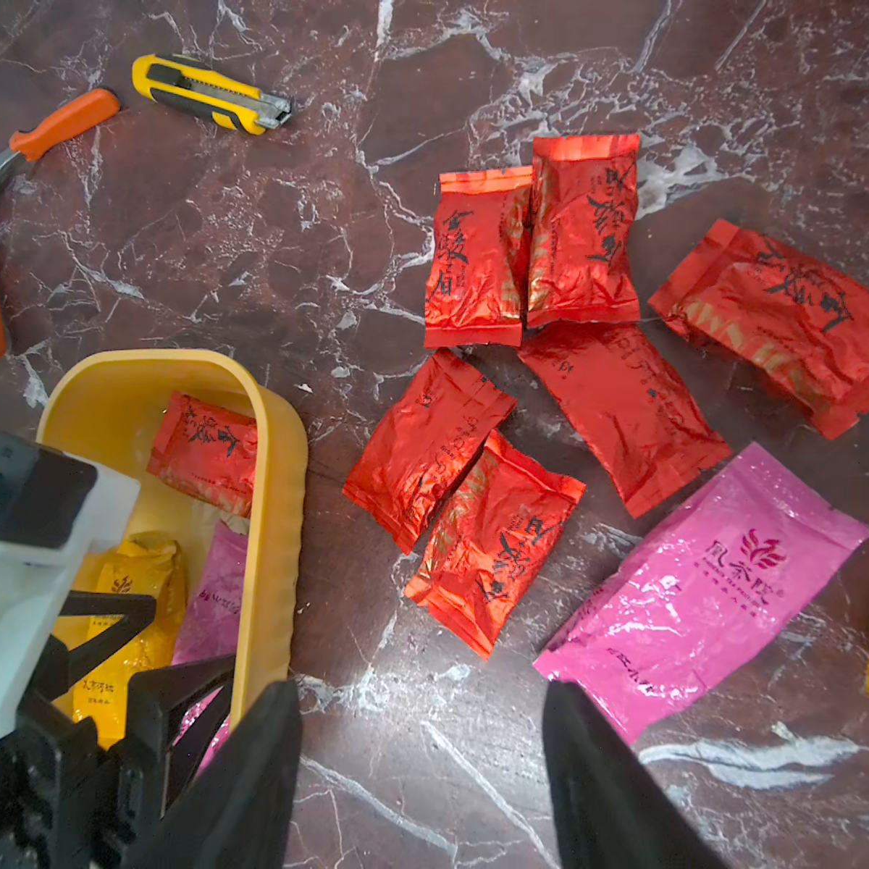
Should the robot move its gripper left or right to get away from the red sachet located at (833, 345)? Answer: left
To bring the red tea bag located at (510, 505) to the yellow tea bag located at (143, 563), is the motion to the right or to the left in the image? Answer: left
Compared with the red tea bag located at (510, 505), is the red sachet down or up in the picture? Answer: up
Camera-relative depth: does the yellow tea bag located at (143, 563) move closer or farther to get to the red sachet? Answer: closer
